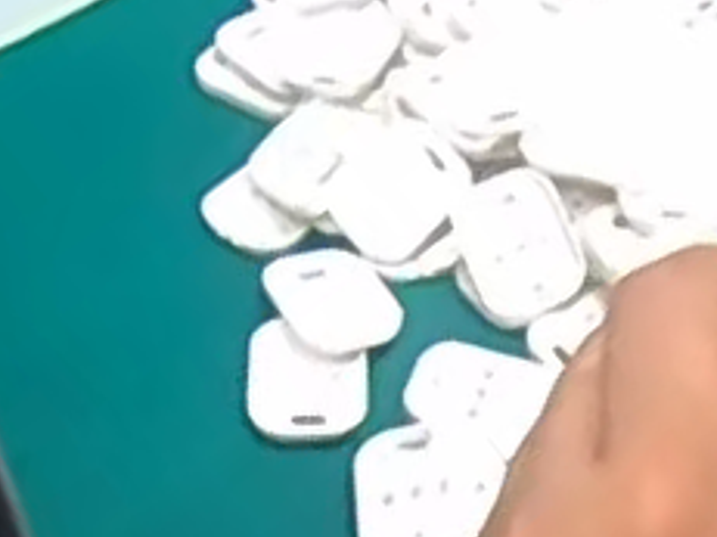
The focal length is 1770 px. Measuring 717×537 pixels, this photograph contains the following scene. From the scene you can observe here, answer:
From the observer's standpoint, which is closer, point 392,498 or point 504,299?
point 392,498

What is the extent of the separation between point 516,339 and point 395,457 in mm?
58

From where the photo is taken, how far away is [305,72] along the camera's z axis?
20.89 inches

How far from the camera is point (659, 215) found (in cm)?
48.4

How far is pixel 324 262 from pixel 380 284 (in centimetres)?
1.7

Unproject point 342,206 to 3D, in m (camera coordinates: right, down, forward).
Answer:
(-0.004, -0.017, 0.495)

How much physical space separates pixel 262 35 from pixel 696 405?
1.042ft

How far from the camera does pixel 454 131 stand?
50.0cm

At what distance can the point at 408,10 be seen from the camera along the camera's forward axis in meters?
0.539

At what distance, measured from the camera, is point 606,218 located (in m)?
0.482

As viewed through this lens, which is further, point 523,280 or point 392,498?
point 523,280

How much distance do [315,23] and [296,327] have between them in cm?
11.8

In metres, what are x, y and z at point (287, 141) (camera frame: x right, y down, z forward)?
(-0.020, -0.036, 0.515)

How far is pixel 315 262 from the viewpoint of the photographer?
1.594 ft

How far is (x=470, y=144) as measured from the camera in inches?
19.57

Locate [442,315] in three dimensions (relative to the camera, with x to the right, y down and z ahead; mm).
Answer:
(23, 13, 478)

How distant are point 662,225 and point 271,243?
108mm

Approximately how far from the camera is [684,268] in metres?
0.275

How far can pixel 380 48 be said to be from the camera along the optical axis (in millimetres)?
535

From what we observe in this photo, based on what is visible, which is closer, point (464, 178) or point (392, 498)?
point (392, 498)
